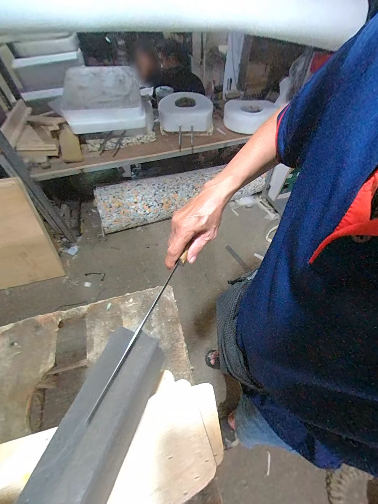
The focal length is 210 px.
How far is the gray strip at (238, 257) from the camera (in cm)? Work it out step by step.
Opposite edges: (227, 245), (248, 271)
Real size ≈ 26.5 cm
Size in the image = √((248 - 227)² + (271 - 245)²) = 33 px
Distance = focal length × real size / size in the image = 210 × 26.5 / 33 = 168.6 cm
